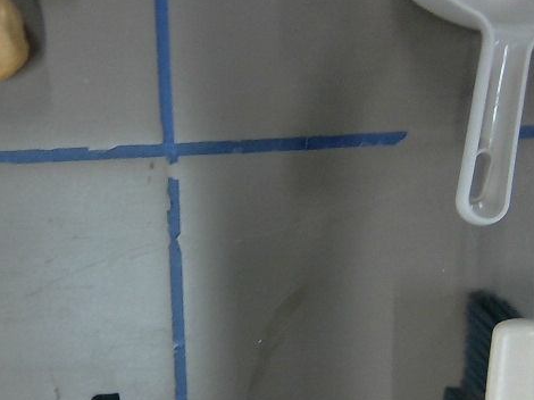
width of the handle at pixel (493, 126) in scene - 3.1 centimetres.
